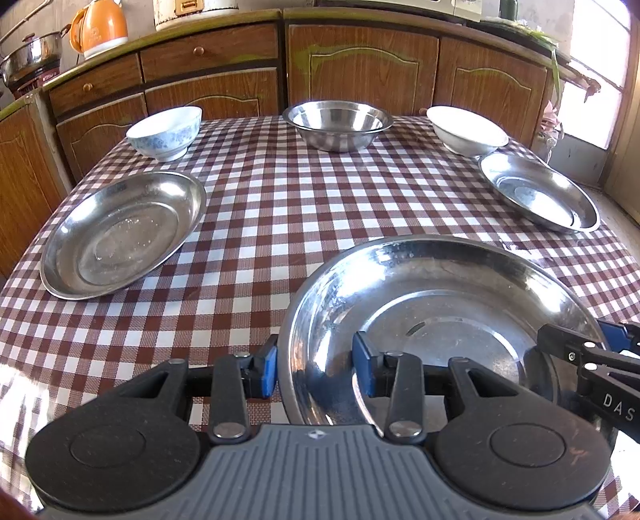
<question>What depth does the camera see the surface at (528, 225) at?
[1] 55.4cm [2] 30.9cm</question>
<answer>[2]</answer>
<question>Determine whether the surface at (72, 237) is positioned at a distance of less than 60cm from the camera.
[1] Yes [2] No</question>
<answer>[1]</answer>
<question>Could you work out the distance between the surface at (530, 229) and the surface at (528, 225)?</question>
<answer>0.9cm</answer>
